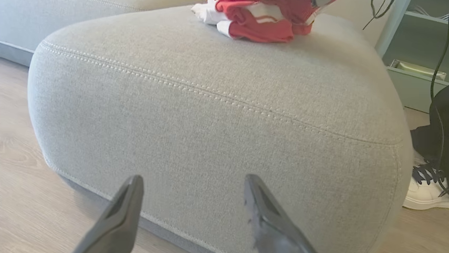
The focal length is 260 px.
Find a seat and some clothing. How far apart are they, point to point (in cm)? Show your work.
Seat: pixel (207, 128), depth: about 29.0 cm
Clothing: pixel (265, 18), depth: about 34.7 cm
Gap in the image plane: about 17.5 cm
Depth gap = 34.7 - 29.0 = 5.7 cm
Straight-line distance = sqrt(gap in the image plane^2 + depth gap^2) = sqrt(17.5^2 + 5.7^2) = 18.4 cm
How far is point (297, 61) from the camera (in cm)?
32.3
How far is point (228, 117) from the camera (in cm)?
28.0
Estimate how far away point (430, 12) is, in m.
1.216
